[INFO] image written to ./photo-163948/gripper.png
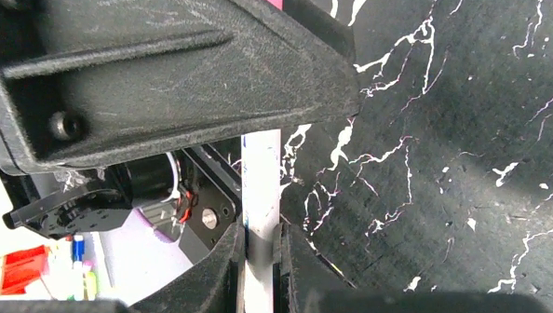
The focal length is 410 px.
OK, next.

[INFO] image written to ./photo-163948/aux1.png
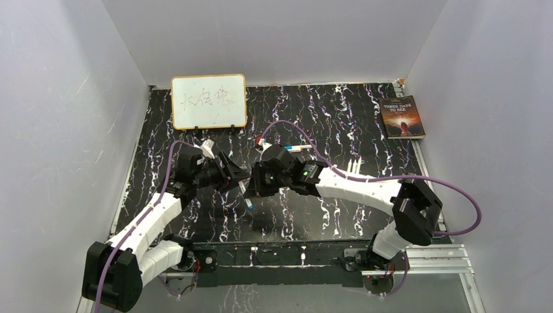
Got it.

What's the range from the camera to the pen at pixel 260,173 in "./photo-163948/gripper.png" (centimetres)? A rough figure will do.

13

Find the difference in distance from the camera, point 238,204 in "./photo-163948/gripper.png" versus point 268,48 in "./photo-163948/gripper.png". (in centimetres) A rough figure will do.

26

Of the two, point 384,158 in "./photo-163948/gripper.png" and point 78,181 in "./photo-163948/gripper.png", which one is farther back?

point 78,181 in "./photo-163948/gripper.png"

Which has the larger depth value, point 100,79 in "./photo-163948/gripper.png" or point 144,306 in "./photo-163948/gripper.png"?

point 100,79 in "./photo-163948/gripper.png"

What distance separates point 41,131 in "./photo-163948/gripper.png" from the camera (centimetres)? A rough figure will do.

10

